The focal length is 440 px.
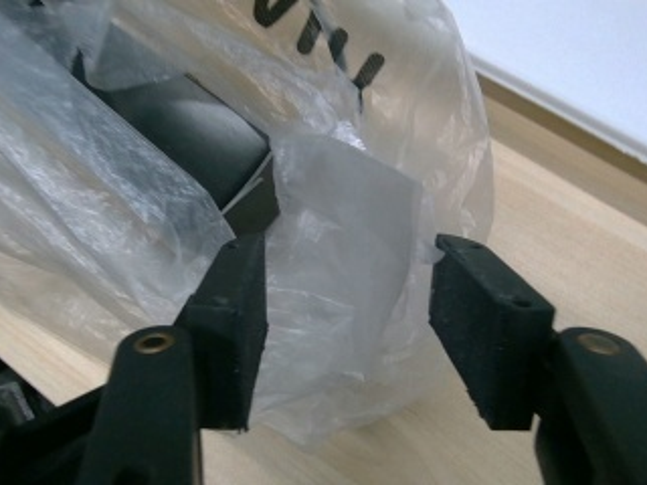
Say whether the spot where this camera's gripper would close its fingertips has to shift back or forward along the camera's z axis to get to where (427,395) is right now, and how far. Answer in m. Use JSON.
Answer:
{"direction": "forward", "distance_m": 0.061}

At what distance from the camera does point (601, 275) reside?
0.598 feet

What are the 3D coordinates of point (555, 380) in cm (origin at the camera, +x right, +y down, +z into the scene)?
(3.6, 2.2, 6.9)

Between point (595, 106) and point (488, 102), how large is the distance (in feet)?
0.156

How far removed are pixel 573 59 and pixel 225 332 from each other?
0.218 metres

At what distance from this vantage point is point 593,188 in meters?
0.192

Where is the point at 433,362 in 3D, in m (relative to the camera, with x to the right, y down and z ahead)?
(0.043, 0.047, 0.171)

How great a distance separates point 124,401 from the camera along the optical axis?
5.6 cm

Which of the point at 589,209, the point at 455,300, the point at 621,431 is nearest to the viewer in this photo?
the point at 621,431

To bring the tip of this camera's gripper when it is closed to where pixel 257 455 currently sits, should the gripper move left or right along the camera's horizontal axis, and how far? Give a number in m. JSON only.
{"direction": "left", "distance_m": 0.032}

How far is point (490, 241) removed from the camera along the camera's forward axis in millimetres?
189

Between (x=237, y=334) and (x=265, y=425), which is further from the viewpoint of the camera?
(x=265, y=425)

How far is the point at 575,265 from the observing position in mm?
184

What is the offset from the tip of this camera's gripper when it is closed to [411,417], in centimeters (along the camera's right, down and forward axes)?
(2.8, 6.2, 5.9)

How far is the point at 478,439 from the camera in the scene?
0.551 ft

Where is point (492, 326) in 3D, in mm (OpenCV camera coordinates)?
(29, 14, 75)

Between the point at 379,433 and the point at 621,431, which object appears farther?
the point at 379,433

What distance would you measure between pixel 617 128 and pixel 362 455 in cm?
18.0

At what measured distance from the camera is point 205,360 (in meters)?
0.072

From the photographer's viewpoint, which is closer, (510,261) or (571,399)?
(571,399)

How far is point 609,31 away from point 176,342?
246 mm

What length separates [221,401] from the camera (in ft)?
0.240

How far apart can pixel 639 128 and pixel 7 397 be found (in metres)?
0.333

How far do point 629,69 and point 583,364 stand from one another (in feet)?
0.666

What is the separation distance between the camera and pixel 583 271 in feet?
0.601

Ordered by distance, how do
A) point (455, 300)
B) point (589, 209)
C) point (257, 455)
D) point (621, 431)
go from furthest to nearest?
1. point (589, 209)
2. point (257, 455)
3. point (455, 300)
4. point (621, 431)

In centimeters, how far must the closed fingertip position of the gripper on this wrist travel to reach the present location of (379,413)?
8.5
